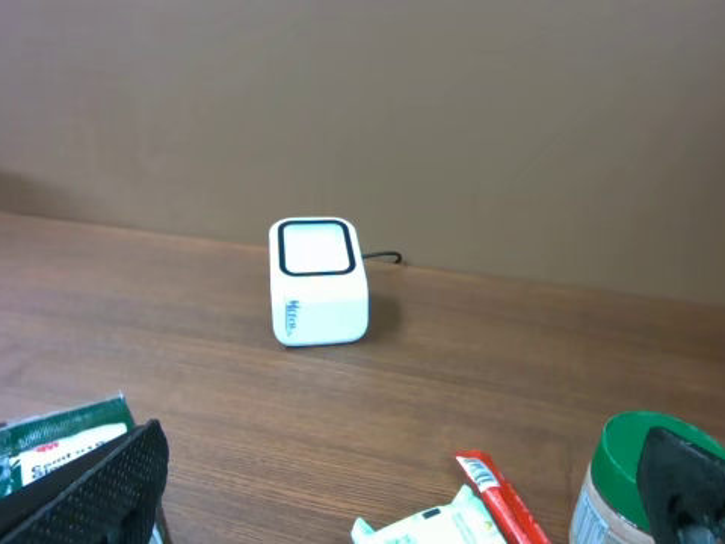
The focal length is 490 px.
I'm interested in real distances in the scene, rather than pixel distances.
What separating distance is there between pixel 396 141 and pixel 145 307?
1.093 feet

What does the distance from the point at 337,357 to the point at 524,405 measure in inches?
6.61

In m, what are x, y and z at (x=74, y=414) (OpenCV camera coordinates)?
(-0.201, 0.100, 0.360)

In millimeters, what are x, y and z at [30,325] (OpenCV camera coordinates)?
(-313, 51, 488)

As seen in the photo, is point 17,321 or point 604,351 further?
point 17,321

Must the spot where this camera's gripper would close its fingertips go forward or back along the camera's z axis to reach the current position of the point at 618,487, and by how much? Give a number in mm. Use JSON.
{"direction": "forward", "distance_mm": 127}

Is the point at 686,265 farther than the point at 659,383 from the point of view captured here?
Yes

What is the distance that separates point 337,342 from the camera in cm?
46.8

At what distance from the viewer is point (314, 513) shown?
0.30 meters

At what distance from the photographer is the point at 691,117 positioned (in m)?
0.49

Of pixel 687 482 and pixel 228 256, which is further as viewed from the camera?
pixel 228 256

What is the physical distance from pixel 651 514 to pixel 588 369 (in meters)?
0.39

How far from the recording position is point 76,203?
0.75 metres

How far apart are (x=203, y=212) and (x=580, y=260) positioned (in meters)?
0.51

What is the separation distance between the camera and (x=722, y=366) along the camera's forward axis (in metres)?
0.44

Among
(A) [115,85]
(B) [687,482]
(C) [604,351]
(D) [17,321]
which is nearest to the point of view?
(B) [687,482]

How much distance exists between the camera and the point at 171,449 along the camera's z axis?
347 mm

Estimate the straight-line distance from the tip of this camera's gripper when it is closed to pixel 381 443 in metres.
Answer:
0.27

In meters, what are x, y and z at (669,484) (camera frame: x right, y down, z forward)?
(0.053, 0.037, 0.080)

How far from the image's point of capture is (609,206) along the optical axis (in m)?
0.55

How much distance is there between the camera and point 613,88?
500 millimetres

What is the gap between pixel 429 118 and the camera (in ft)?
1.86

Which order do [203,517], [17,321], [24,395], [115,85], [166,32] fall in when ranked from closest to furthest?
[203,517] → [24,395] → [17,321] → [166,32] → [115,85]

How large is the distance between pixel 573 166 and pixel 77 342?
21.20 inches

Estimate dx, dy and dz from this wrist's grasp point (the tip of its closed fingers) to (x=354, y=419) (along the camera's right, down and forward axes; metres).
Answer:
(-0.013, 0.078, 0.281)

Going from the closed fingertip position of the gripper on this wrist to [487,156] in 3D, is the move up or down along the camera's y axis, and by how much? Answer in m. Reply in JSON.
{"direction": "up", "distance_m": 0.171}

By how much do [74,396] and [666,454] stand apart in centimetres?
42.3
